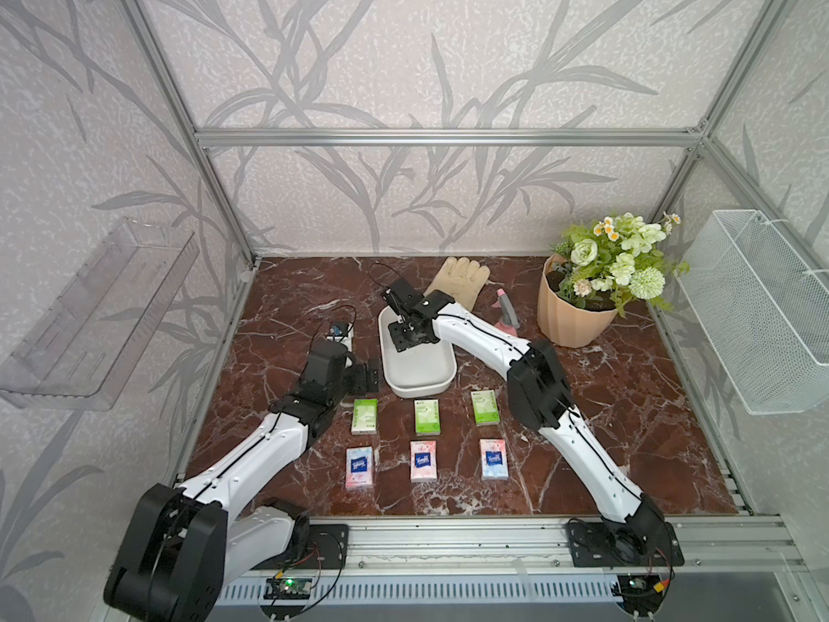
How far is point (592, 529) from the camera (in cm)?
76.0
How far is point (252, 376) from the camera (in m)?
0.979
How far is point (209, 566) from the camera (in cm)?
41.3
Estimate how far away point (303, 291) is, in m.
1.148
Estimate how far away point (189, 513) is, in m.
0.438
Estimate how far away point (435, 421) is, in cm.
88.1
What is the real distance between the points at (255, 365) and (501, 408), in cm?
60.0
